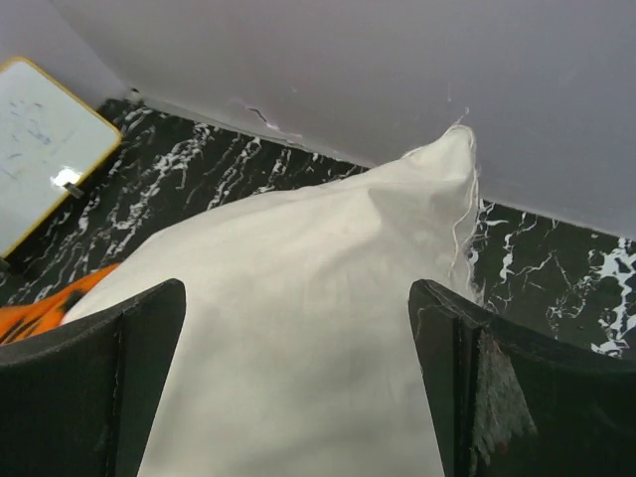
> is the camera less than 60 cm away from the spot at (x=362, y=76)
Yep.
> What's the depth to the spot at (x=101, y=14)? Round it.
59 cm.
> Could you check which is nearer to the camera, the spot at (x=35, y=46) or the spot at (x=360, y=118)?
The spot at (x=360, y=118).
